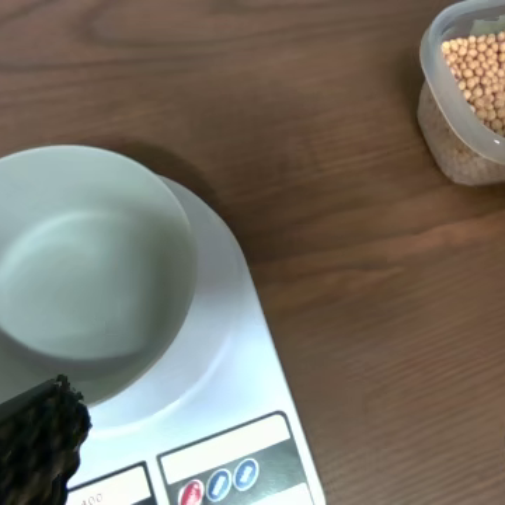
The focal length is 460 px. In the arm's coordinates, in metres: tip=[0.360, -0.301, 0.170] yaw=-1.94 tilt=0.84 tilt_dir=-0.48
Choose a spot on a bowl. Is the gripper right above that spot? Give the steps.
Bowl: at (42, 289)
Spot straight below the gripper: (261, 426)
Offset right in the image ≈ -0.113 m
Offset up in the image ≈ 0.062 m
Image right, in the arm's axes = (cos(yaw), sin(yaw)) = (cos(-1.94), sin(-1.94)) = (-0.361, -0.933)
Image up, in the arm's axes = (-sin(yaw), cos(yaw)) = (0.933, -0.361)
Move = offset right × image right + offset up × image up = -0.113 × (-0.361, -0.933) + 0.062 × (0.933, -0.361) = (0.099, 0.083) m
New position = tip + move = (0.360, -0.301) + (0.099, 0.083) = (0.459, -0.218) m
Distance to move = √(0.099² + 0.083²) = 0.129 m
Lined up (within 0.02 m)? 0.129 ≥ 0.02, so no
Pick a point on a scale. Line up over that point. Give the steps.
Scale: at (195, 441)
Spot straight below the gripper: (261, 426)
Offset right in the image ≈ -0.034 m
Offset up in the image ≈ -0.008 m
Image right, in the arm's axes = (cos(yaw), sin(yaw)) = (cos(-1.94), sin(-1.94)) = (-0.361, -0.933)
Image up, in the arm's axes = (-sin(yaw), cos(yaw)) = (0.933, -0.361)
Move = offset right × image right + offset up × image up = -0.034 × (-0.361, -0.933) + (-0.008) × (0.933, -0.361) = (0.005, 0.035) m
New position = tip + move = (0.360, -0.301) + (0.005, 0.035) = (0.365, -0.266) m
Distance to move = √(0.005² + 0.035²) = 0.035 m
Lined up before moving (within 0.02 m)? 0.035 ≥ 0.02, so no
